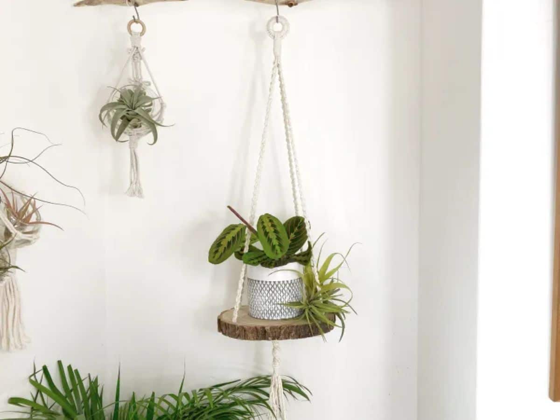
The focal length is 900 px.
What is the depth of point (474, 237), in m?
1.624
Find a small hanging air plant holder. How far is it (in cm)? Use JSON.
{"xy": [134, 106], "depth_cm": 177.0}
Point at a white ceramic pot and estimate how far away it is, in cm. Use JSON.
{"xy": [274, 291], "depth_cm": 175.2}
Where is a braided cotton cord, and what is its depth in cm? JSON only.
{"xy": [257, 185], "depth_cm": 181.5}
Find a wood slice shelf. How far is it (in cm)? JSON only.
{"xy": [265, 327], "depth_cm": 171.6}
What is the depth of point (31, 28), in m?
1.668
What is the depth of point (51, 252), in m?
1.746
